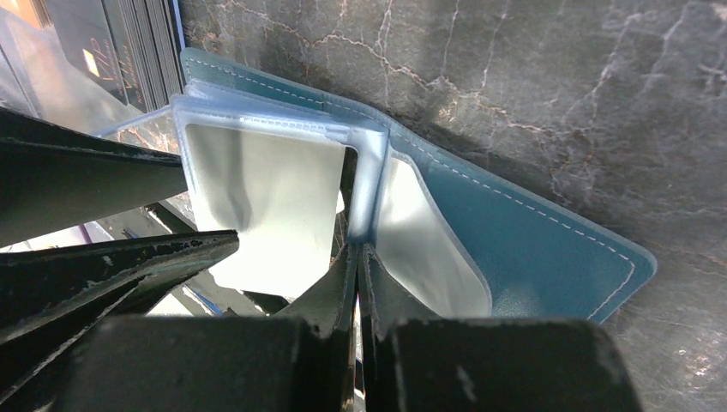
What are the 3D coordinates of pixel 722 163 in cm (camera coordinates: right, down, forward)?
(7.1, -0.9, 7.3)

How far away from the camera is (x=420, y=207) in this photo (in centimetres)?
11.8

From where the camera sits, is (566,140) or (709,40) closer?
(709,40)

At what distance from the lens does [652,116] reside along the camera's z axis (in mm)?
76

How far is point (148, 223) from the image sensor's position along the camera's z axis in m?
0.322

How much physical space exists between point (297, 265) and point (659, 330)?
0.402 feet

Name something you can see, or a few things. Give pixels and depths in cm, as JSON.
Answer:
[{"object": "teal card holder", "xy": [531, 249], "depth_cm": 10.3}]

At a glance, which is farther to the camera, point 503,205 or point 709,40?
point 503,205

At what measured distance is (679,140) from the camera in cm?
7.5

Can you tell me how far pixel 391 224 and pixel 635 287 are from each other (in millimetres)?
70

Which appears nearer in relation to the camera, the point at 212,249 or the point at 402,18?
the point at 402,18

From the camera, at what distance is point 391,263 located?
135 millimetres

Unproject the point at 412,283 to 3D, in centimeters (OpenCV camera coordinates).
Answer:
(1.8, 2.7, 13.2)

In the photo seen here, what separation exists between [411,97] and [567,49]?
0.135 feet

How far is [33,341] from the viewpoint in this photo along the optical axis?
0.094 m

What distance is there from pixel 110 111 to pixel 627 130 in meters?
0.289

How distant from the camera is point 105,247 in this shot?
0.094m

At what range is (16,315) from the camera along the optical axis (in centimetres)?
7.2
